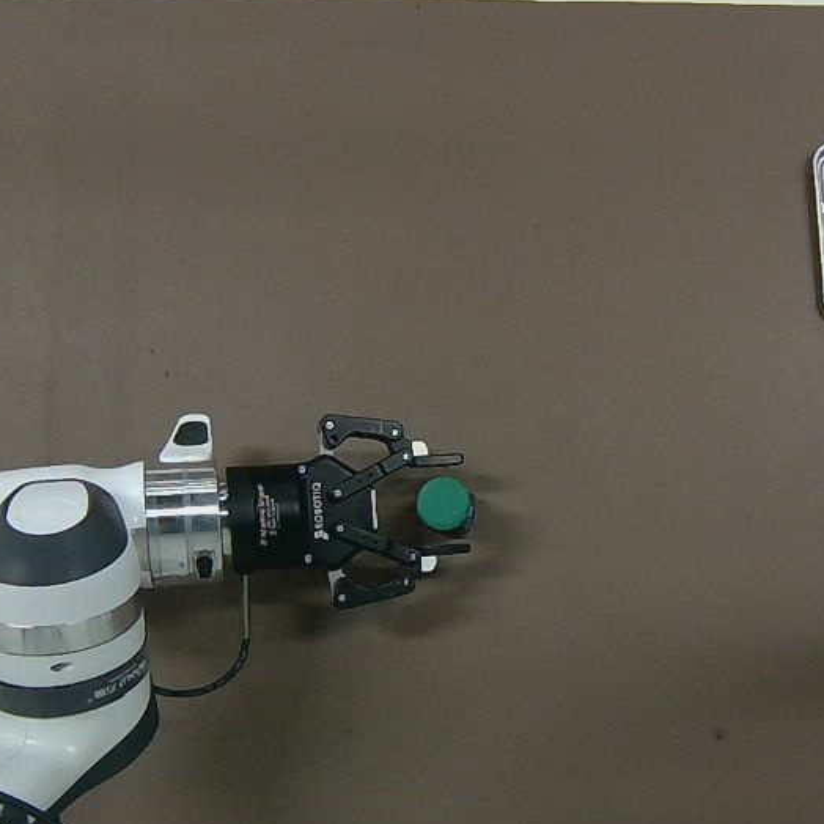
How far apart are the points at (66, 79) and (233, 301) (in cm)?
22.9
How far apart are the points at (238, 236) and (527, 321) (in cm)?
24.6
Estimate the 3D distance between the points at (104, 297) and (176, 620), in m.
0.265
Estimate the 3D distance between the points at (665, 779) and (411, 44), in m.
0.625
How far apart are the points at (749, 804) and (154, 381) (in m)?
0.573
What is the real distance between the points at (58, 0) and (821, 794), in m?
0.886
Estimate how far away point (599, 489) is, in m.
0.851
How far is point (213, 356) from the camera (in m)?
0.859
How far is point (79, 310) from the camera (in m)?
0.859
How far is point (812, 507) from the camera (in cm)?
85.0
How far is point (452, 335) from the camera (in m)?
0.862
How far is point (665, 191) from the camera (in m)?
0.876
